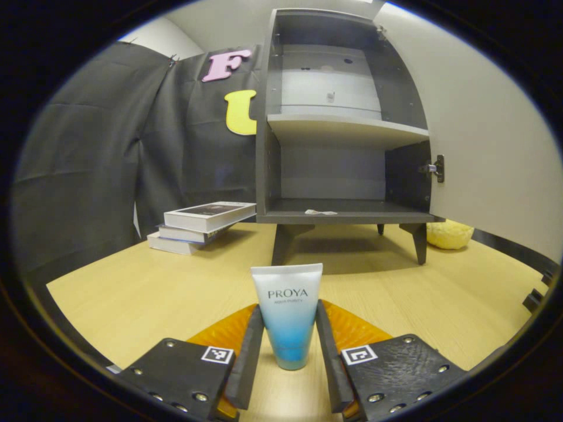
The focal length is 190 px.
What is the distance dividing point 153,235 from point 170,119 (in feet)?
1.981

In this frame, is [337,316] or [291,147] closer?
[337,316]

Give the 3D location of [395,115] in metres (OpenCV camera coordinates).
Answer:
(0.281, -0.272, 0.342)

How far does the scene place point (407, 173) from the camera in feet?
1.117

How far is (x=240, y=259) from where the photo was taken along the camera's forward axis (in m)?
0.387

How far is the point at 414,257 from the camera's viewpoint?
33.0cm

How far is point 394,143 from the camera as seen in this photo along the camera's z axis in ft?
1.073

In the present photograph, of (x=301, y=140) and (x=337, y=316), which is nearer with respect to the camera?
(x=337, y=316)

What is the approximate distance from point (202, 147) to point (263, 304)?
2.387 ft

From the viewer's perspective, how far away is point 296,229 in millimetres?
314

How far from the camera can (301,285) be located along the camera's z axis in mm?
113

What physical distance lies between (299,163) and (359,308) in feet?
1.316

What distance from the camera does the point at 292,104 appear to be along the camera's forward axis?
44.3 cm

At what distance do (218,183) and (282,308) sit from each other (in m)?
0.664

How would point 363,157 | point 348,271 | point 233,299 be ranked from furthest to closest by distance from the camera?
point 363,157
point 348,271
point 233,299

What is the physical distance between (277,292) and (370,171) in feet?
1.533

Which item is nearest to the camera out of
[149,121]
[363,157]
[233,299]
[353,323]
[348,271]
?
[353,323]

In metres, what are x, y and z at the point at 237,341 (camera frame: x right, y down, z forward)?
(-0.026, 0.086, 0.081)

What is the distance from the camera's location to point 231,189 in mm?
700

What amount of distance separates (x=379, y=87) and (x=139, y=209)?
1.135m

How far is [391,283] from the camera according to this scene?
0.252 m

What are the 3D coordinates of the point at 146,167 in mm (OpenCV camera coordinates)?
(-635, -230, 688)
